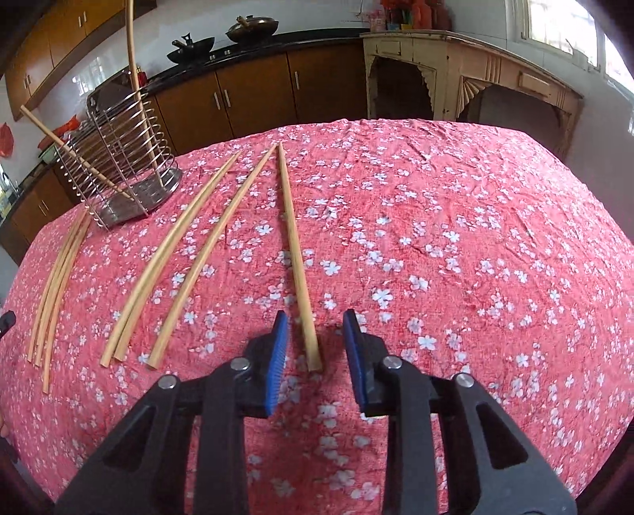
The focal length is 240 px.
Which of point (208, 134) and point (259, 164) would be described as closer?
point (259, 164)

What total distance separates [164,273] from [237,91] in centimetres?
124.7

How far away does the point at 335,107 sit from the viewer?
1163 mm

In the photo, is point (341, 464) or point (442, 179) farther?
point (442, 179)

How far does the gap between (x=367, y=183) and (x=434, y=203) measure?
6.2 cm

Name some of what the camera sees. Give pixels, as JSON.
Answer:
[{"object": "old cream side table", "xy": [468, 71]}, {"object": "holder", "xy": [119, 166]}]

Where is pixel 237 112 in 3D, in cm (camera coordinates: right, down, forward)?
(-42.3, -78.7, 109.7)

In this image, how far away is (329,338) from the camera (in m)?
0.123

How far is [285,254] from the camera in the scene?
0.163 metres

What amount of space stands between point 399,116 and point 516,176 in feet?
2.589

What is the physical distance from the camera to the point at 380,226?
171 millimetres

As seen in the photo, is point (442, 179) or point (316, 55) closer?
point (442, 179)

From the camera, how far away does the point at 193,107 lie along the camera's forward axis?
3.286 ft

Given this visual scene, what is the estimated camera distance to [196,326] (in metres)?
0.134

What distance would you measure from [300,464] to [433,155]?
0.986 feet

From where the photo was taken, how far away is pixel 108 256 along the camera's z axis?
189 mm

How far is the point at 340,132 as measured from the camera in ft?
0.947

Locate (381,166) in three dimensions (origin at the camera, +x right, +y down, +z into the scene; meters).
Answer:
(0.066, -0.093, 0.228)
